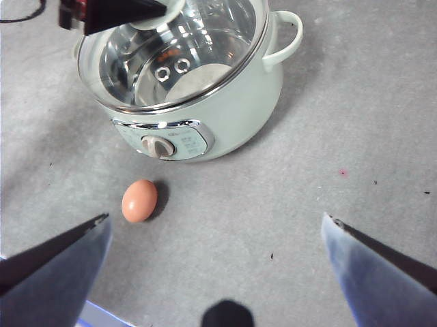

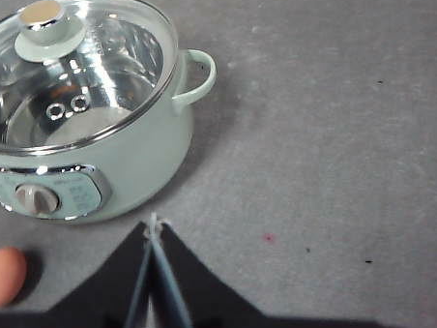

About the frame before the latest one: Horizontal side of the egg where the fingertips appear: right
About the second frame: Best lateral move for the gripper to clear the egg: right.
